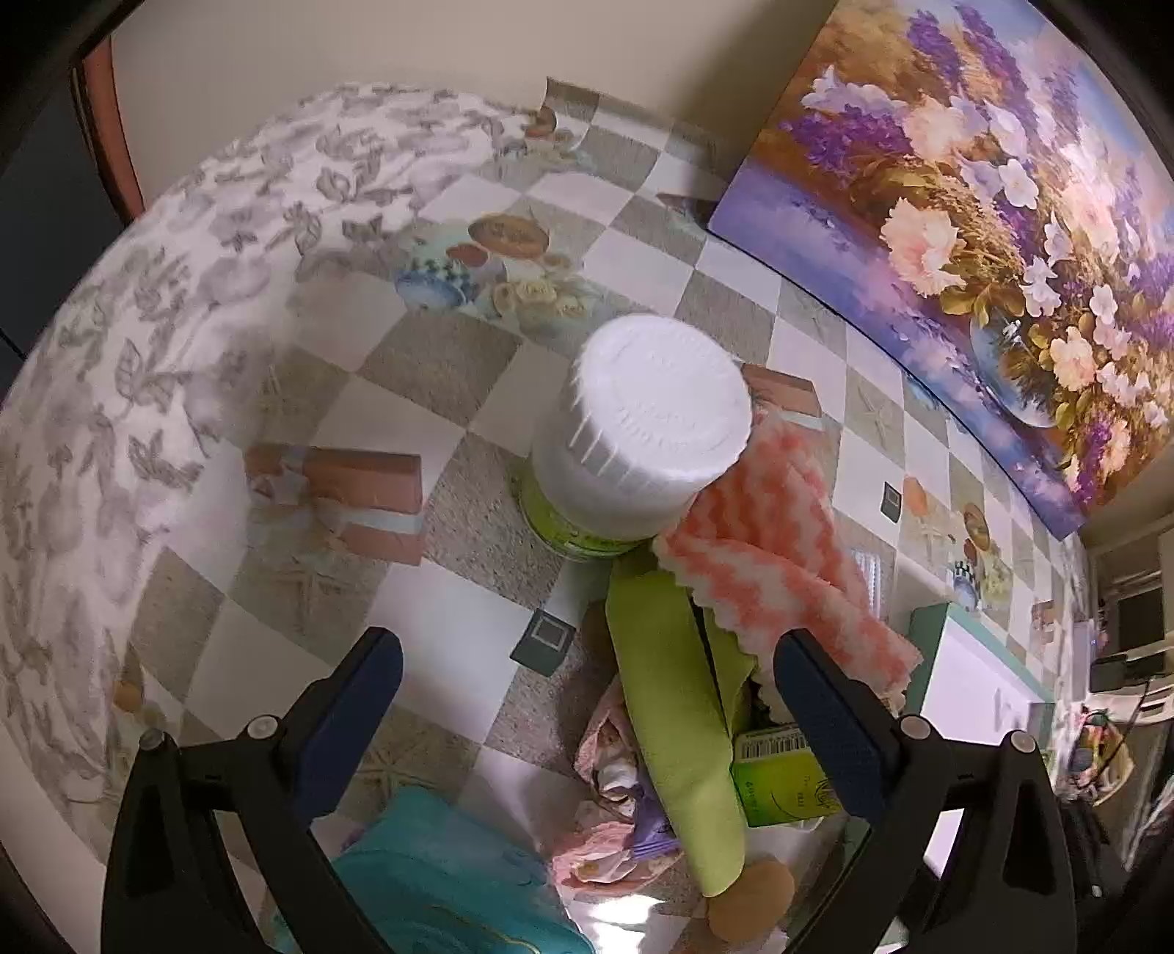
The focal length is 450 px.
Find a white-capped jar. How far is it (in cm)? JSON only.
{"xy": [646, 433], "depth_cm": 10.6}
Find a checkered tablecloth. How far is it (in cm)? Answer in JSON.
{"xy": [456, 206], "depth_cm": 25.0}
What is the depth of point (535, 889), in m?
0.11
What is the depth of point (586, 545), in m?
0.16
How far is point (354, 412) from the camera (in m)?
0.19
